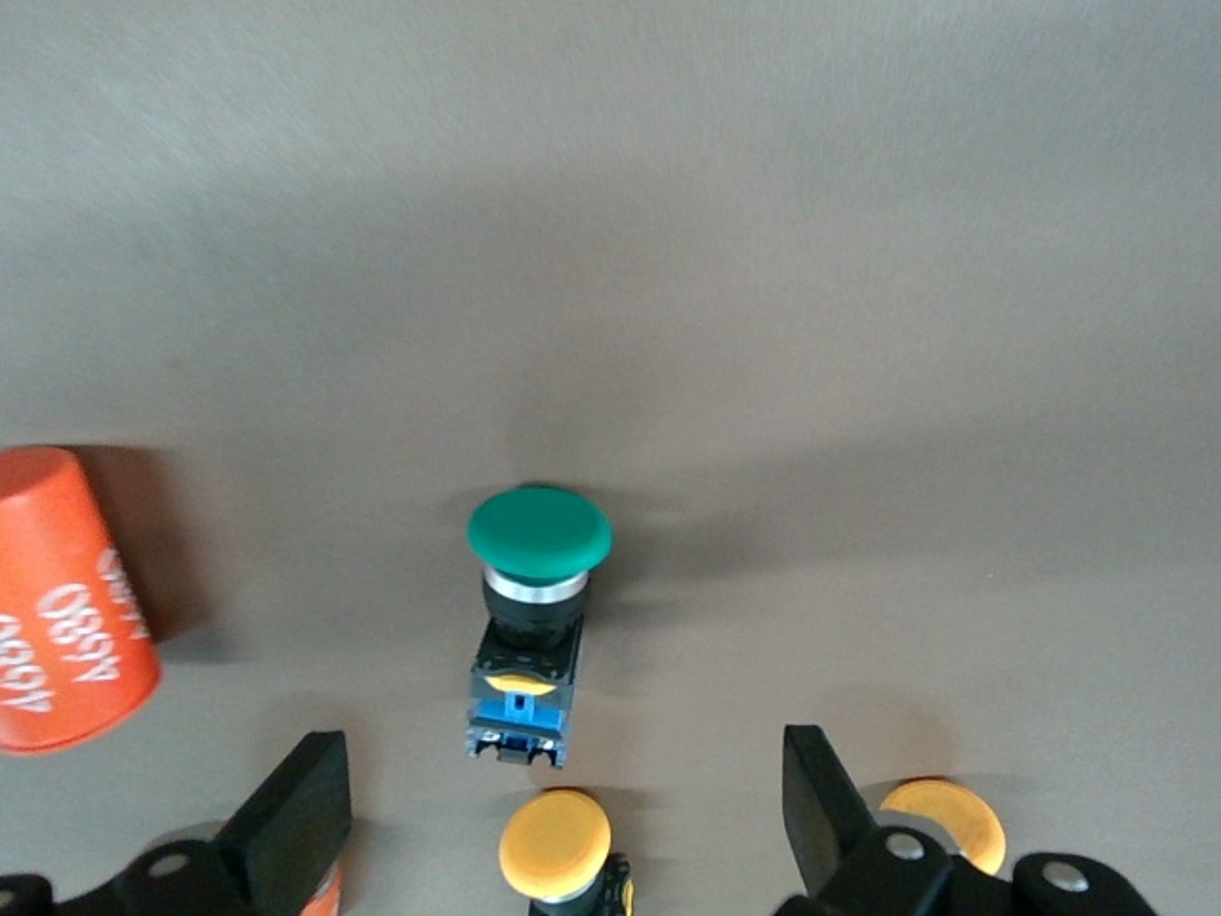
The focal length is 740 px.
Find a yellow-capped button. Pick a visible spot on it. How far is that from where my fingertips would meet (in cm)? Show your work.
Where the fingertips would meet: pixel (570, 745), depth ≈ 16.4 cm
Yellow-capped button: pixel (558, 838), depth ≈ 25.3 cm
Ahead = object depth - fingertip depth = 25.3 - 16.4 = 8.9 cm
Right of the fingertips ≈ -1.0 cm
Down from the fingertips ≈ 6.6 cm
Straight-line distance = sqrt(ahead^2 + right^2 + down^2) = sqrt(8.9^2 + (-1.0)^2 + 6.6^2) = 11.1 cm
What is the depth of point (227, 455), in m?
0.217
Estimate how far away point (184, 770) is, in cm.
28.0
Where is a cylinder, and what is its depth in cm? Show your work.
Pixel: (79, 657)
Edges: (80, 468), (80, 741)
Size in pixels = 741 - 468 = 273 px
Actual size ≈ 8.2 cm
Distance from the camera = focal length * actual size / size in pixels = 740 * 8.2 / 273 = 22.2 cm
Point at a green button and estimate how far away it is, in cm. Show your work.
Pixel: (531, 533)
Edges: (468, 534), (611, 534)
Size in pixels = 611 - 468 = 143 px
Actual size ≈ 3.8 cm
Distance from the camera = focal length * actual size / size in pixels = 740 * 3.8 / 143 = 19.7 cm
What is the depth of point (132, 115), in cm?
17.7
